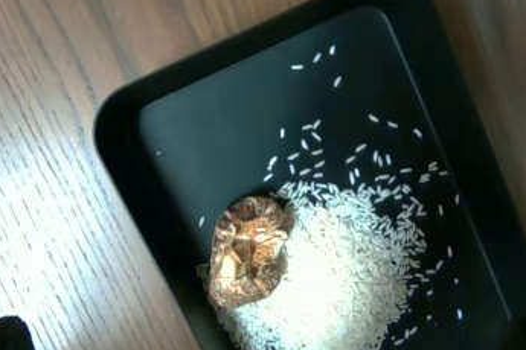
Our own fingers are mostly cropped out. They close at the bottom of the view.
The axial distance from the jaws to the black tray seen at x=191, y=124 is 19.5 centimeters.
Horizontally, the black tray seen at x=191, y=124 is offset from the gripper to the left.
